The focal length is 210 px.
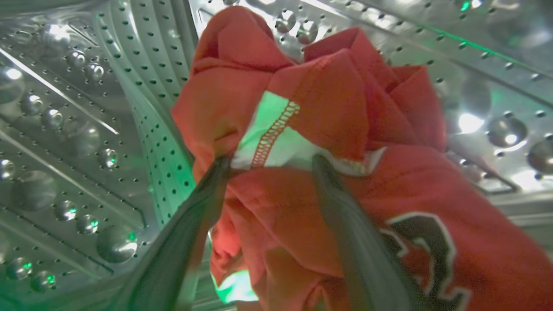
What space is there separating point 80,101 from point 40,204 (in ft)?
0.42

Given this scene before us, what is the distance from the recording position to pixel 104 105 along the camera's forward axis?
25.6 centimetres

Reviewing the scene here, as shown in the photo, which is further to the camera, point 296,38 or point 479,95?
point 296,38

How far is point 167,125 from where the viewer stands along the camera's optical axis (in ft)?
0.70

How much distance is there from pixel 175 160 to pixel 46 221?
0.604ft

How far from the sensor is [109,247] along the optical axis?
24.3 centimetres

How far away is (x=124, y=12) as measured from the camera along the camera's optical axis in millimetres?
229

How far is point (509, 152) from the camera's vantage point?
17.4 cm

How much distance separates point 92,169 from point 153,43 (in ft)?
0.54

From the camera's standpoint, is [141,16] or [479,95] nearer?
[479,95]

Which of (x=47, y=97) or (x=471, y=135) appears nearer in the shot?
(x=471, y=135)

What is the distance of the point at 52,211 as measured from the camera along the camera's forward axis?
0.24 m

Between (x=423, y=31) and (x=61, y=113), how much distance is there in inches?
16.31

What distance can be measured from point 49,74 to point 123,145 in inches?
4.94

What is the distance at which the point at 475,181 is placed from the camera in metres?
0.19

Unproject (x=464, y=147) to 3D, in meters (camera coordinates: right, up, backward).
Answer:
(0.178, 0.002, -0.195)

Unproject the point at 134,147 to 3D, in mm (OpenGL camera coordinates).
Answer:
(-171, 3, -257)

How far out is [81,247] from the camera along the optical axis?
0.783 ft

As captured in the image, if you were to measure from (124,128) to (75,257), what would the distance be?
15.9 cm

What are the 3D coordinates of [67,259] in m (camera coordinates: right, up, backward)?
(-0.240, -0.127, -0.235)

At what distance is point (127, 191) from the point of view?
252mm
